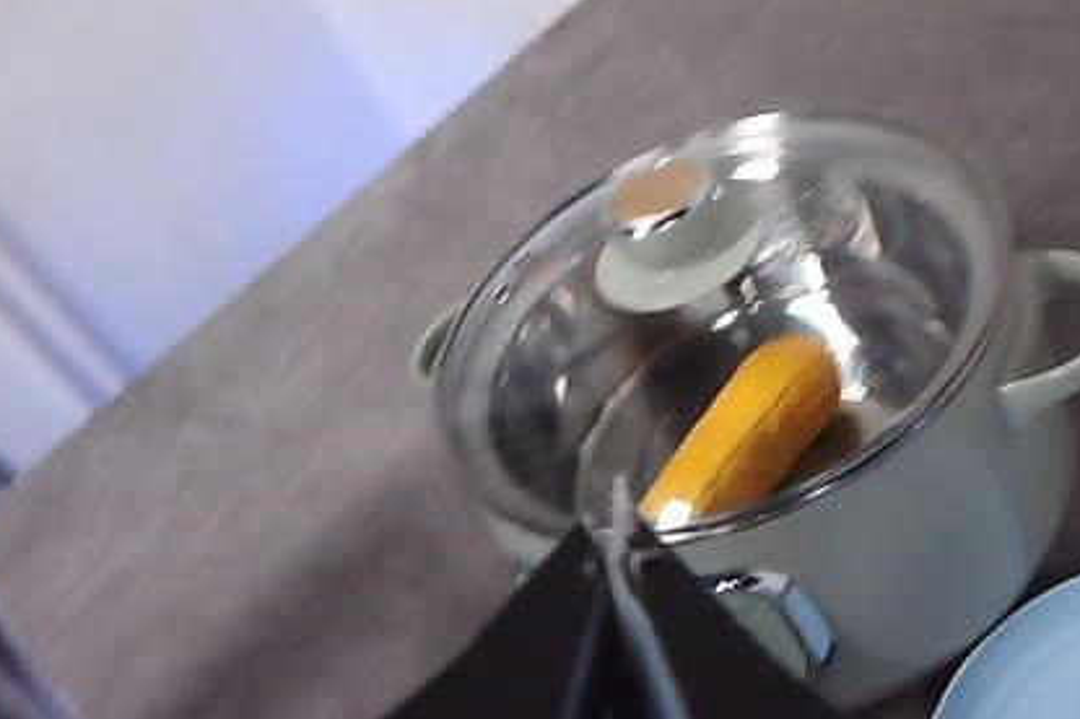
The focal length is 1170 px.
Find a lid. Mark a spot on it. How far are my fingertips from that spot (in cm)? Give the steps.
Where the fingertips would meet: pixel (611, 546), depth ≈ 13.4 cm
Lid: pixel (847, 234), depth ≈ 53.0 cm
Forward = object depth − fingertip depth = 53.0 − 13.4 = 39.6 cm
Right of the fingertips ≈ 10.7 cm
Down from the fingertips ≈ -6.5 cm
Total distance = √(forward² + right² + down²) = √(39.6² + 10.7² + (-6.5)²) = 41.5 cm
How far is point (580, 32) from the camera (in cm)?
107.3
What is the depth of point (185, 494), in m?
0.761
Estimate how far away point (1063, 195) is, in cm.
64.4
